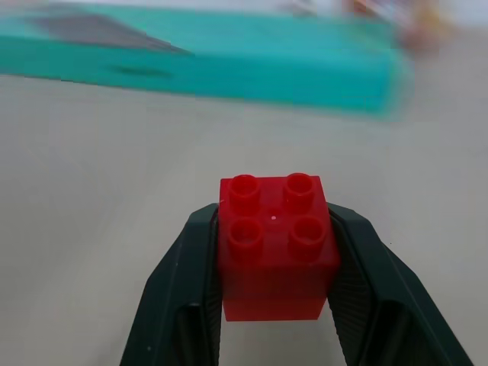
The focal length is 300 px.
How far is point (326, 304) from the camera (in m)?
0.11
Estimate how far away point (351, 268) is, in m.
0.07
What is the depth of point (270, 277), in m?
0.07
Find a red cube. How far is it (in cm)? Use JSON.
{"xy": [280, 259], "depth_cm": 7.0}
